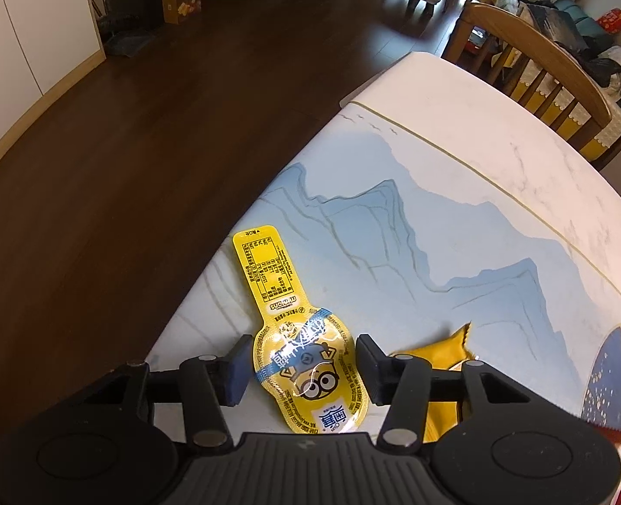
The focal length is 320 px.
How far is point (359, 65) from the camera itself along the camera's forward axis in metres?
1.49

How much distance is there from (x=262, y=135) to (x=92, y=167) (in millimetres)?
671

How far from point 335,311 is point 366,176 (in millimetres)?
100

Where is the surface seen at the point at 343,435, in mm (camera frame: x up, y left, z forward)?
(-38, -7, 60)

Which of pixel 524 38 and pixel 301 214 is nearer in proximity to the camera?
pixel 301 214

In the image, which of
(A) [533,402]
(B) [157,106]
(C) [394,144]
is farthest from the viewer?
(B) [157,106]

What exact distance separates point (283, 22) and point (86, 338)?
189.4 centimetres

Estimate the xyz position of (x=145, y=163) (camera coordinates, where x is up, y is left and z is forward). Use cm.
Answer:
(32.7, 59.5, 104.4)

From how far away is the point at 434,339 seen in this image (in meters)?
0.18

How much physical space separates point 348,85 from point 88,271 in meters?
1.34

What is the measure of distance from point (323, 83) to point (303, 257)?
4.638 feet

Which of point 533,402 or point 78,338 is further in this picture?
point 78,338

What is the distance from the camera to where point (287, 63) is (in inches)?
55.04

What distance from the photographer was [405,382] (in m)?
0.09

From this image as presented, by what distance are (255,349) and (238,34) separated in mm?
1856

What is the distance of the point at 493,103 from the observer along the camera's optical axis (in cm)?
30.7

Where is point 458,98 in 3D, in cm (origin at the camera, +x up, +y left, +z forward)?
(16.5, -15.8, 29.3)

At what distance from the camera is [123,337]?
80.1cm

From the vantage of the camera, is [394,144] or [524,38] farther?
[524,38]

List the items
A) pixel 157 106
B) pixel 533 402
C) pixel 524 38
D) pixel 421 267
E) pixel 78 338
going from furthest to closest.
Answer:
pixel 157 106 → pixel 78 338 → pixel 524 38 → pixel 421 267 → pixel 533 402

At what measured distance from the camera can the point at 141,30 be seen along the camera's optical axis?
1345 mm

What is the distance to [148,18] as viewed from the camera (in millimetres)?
1335

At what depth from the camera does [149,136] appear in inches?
43.12
